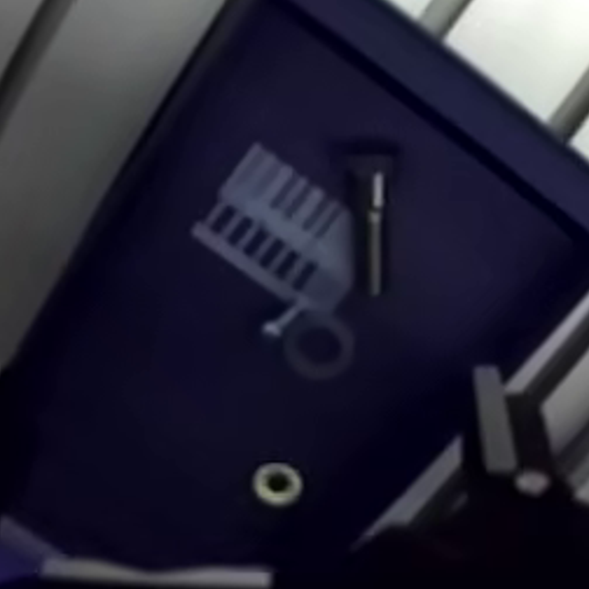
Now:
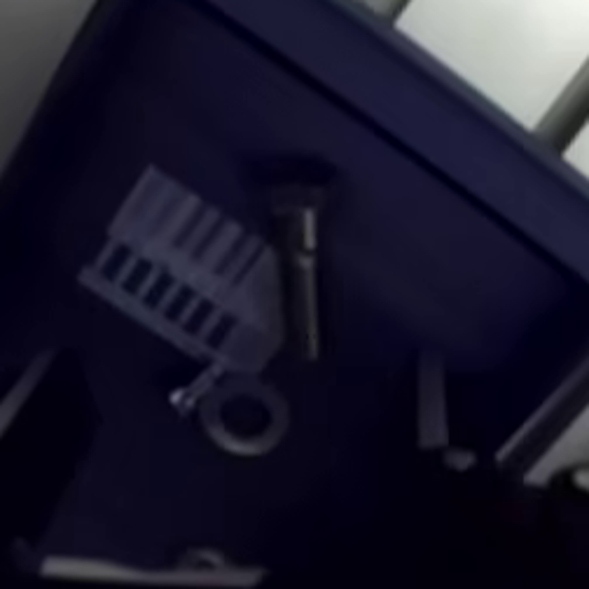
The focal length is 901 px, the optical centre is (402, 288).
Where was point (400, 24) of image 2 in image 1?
[448, 39]
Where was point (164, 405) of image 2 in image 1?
[255, 336]
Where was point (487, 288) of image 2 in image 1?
[513, 243]
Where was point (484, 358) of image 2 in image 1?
[511, 300]
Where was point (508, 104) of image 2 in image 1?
[529, 101]
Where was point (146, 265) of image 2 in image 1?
[247, 222]
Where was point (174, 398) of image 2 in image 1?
[266, 329]
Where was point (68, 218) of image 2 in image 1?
[188, 183]
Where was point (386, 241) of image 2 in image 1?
[436, 204]
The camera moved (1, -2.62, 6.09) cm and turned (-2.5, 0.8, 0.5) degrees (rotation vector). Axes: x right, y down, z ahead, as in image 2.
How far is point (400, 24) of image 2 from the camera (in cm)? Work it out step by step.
Same point in image 1: (448, 39)
Lens distortion: too large to triangulate
Depth ≈ 19.2 cm
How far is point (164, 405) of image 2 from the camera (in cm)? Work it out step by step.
Same point in image 1: (255, 336)
Lens distortion: too large to triangulate
Depth ≈ 22.2 cm
